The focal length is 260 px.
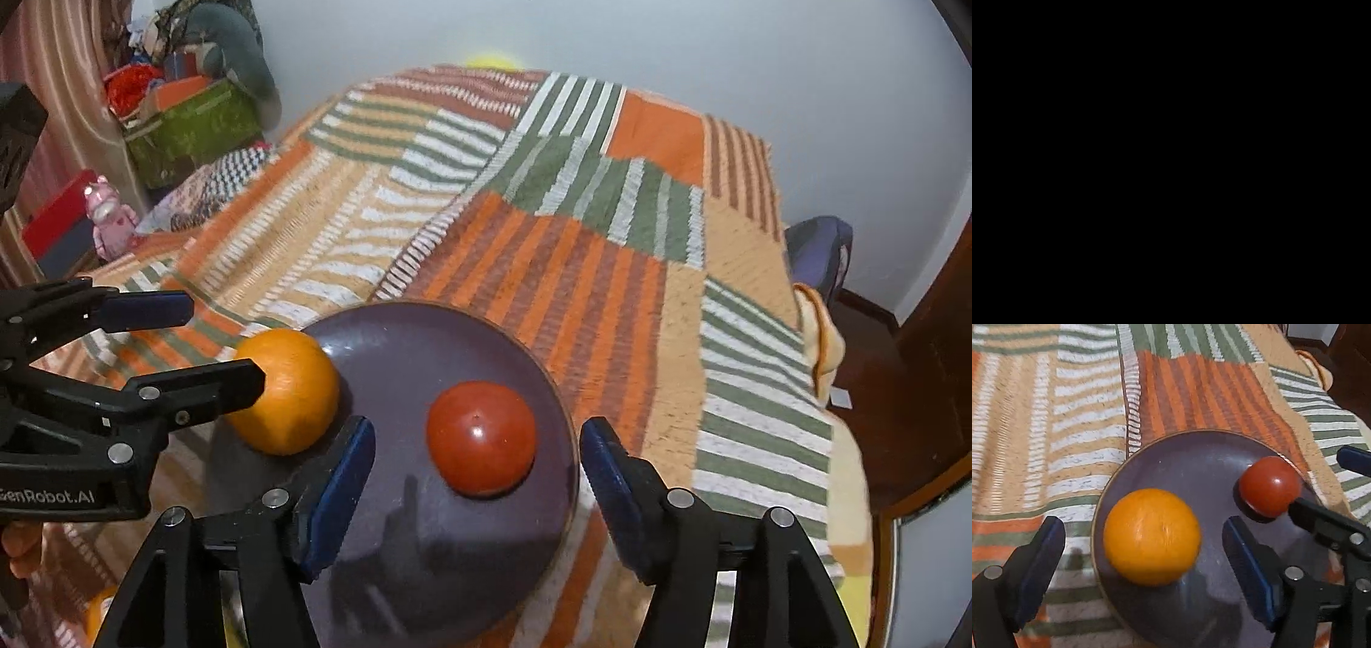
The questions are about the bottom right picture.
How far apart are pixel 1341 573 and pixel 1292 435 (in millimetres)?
160

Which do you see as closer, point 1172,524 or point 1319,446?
point 1172,524

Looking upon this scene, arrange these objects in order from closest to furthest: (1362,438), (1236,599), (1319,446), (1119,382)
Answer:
(1236,599)
(1119,382)
(1319,446)
(1362,438)

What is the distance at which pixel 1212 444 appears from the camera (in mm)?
232

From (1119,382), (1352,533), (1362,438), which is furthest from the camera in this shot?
(1362,438)

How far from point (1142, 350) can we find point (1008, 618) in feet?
0.96

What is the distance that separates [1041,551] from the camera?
0.09 meters

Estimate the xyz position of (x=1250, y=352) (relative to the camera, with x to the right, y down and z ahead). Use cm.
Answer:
(12.4, -19.5, 34.4)

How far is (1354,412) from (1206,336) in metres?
1.66

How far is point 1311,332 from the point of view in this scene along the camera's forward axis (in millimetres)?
1604

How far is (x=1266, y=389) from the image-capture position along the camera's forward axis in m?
0.31

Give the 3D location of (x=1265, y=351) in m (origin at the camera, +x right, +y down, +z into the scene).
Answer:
(0.153, -0.206, 0.355)

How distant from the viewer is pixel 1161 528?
0.509 feet

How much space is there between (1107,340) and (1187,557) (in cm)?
27.6

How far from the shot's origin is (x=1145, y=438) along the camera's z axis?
0.24m

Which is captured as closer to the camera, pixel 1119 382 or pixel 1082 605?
pixel 1082 605

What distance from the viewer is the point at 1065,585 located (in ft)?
0.54

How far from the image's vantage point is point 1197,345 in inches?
12.22

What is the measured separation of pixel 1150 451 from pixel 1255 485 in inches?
3.55

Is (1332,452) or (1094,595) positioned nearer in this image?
(1094,595)

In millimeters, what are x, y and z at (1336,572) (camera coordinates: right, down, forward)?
(153, 84, 198)

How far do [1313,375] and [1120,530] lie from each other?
0.44 metres

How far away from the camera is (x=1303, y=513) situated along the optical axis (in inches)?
5.32
